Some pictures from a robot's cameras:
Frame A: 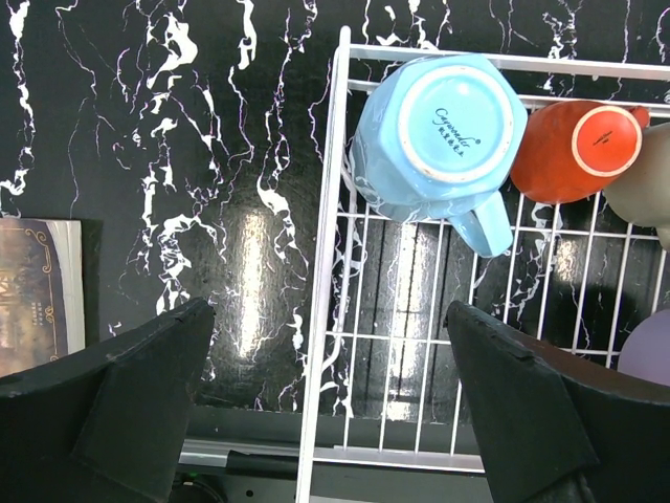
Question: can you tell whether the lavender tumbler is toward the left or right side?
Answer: right

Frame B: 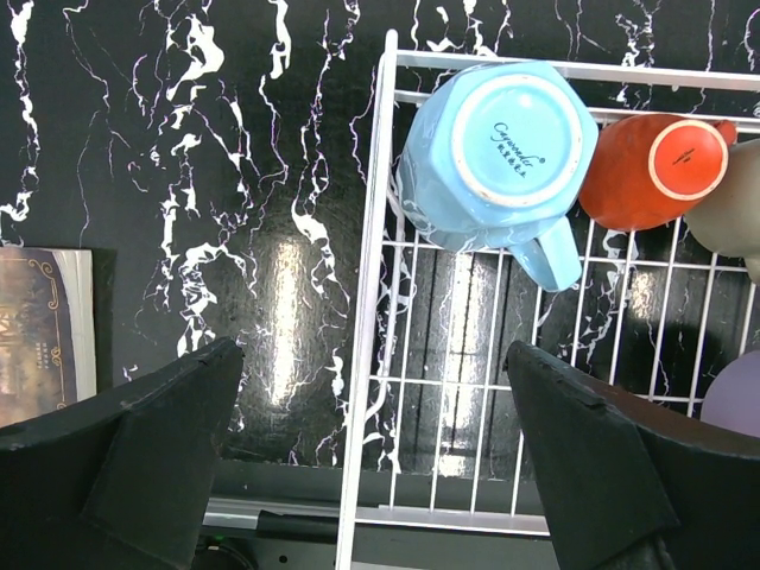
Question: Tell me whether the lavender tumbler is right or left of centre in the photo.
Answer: right

